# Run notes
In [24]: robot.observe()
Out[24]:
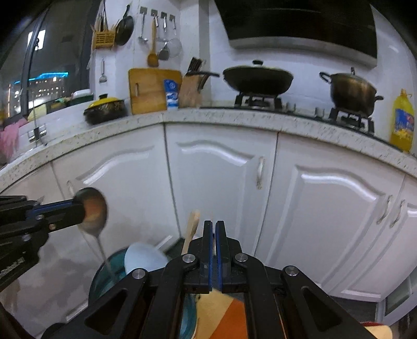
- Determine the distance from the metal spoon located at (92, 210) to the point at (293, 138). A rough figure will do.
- 44 cm
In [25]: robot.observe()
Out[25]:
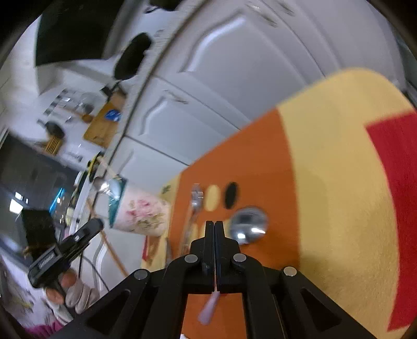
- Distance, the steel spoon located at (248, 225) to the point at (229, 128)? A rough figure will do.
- 62 cm
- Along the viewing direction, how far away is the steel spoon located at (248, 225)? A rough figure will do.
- 15 cm
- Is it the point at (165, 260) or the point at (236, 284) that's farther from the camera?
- The point at (165, 260)
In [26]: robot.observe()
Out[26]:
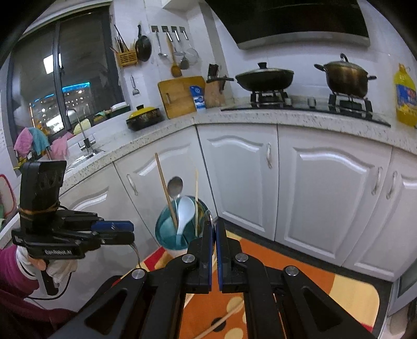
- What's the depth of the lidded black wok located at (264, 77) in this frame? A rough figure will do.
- 59 cm
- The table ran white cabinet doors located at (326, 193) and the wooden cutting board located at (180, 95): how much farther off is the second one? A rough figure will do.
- 48 cm
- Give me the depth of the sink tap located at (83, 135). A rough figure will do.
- 74 cm
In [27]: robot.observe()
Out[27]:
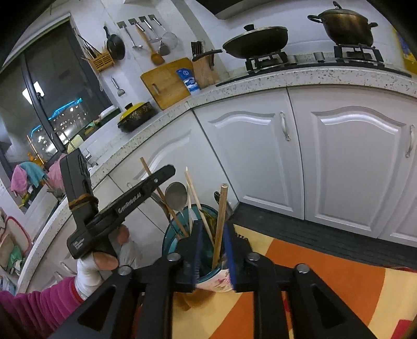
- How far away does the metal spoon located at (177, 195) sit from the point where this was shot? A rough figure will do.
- 25 cm
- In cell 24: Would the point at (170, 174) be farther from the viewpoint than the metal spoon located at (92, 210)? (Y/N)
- Y
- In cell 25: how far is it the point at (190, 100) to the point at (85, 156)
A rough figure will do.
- 109 cm
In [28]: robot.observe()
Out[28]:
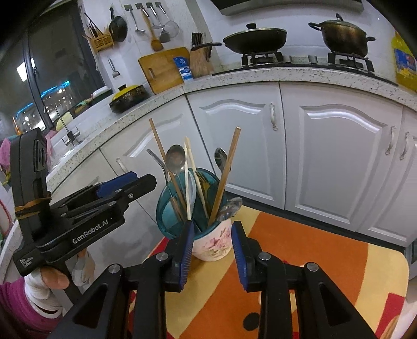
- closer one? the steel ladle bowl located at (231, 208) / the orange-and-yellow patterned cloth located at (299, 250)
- The steel ladle bowl
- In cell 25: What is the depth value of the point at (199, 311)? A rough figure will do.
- 16 cm
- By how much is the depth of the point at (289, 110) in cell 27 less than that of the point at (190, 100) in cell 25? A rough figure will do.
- 16 cm
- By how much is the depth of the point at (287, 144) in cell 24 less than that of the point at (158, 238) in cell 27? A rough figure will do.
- 30 cm
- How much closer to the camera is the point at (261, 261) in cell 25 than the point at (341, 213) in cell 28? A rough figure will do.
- 43 cm
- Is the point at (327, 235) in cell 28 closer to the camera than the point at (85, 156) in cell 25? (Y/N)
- Y
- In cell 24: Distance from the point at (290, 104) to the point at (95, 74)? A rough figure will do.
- 122 cm
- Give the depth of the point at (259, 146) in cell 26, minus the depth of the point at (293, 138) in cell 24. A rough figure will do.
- 25 cm
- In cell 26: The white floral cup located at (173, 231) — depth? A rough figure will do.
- 35 cm
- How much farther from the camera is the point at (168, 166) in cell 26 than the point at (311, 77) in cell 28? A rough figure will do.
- 46 cm
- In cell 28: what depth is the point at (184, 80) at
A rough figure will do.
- 88 cm
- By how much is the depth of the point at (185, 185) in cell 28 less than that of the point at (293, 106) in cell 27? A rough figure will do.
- 13 cm
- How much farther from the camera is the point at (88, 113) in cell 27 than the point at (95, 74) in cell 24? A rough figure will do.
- 21 cm
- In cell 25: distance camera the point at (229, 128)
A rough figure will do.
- 69 cm
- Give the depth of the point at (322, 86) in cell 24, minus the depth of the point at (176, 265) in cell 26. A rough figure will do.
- 54 cm
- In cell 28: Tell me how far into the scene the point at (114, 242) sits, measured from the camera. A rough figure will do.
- 59 cm
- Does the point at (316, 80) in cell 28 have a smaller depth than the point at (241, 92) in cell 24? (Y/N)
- Y
